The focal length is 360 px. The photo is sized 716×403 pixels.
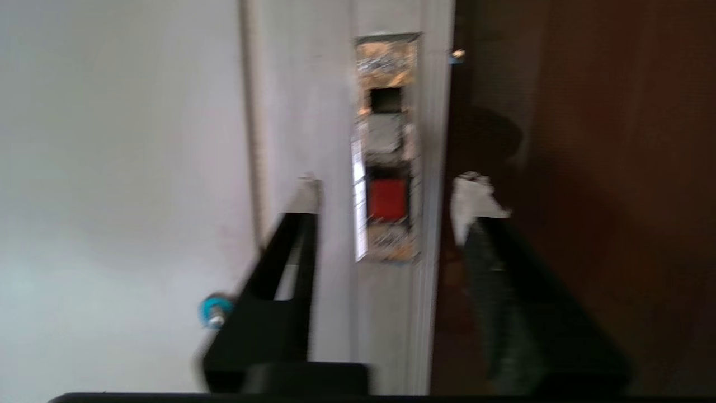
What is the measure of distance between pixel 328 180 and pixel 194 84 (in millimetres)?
179

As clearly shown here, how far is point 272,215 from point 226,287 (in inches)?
4.46

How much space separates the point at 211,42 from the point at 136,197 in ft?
0.65

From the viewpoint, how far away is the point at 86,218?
43.2cm

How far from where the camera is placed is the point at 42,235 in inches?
17.63

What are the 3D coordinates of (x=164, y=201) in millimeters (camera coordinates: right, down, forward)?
(-225, -2, 412)

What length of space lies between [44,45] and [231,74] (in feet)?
0.70

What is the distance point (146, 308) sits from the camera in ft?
1.47

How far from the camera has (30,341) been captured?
491mm

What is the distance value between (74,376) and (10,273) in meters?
0.16

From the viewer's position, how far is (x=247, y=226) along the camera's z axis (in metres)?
0.41

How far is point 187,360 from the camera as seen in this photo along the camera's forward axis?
45.6 cm

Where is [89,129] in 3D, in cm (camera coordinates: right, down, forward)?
(-30.8, -8.4, 40.5)

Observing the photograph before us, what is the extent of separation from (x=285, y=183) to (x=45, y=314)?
40.0 centimetres

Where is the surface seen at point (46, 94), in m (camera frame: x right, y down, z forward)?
(-0.353, -0.122, 0.401)

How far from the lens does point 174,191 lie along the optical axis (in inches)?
16.05

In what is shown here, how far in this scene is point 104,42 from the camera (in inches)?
15.04

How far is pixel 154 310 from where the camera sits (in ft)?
1.47
